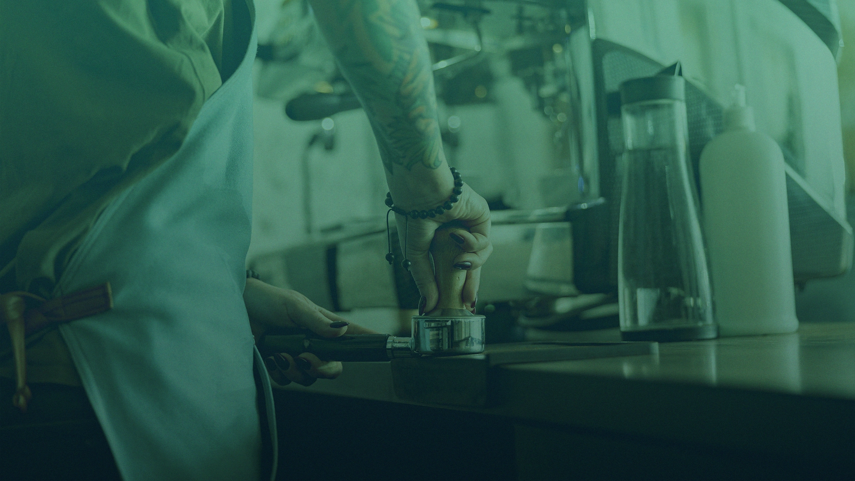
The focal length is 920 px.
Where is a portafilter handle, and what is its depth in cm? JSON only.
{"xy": [339, 347], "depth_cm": 83.1}
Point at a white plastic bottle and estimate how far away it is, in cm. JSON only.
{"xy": [748, 228], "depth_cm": 94.6}
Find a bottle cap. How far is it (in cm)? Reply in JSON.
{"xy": [653, 89], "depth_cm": 96.9}
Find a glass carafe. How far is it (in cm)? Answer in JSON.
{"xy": [659, 220], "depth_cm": 95.6}
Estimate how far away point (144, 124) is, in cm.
78.7
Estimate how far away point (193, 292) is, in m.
0.789
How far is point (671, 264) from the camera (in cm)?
94.2
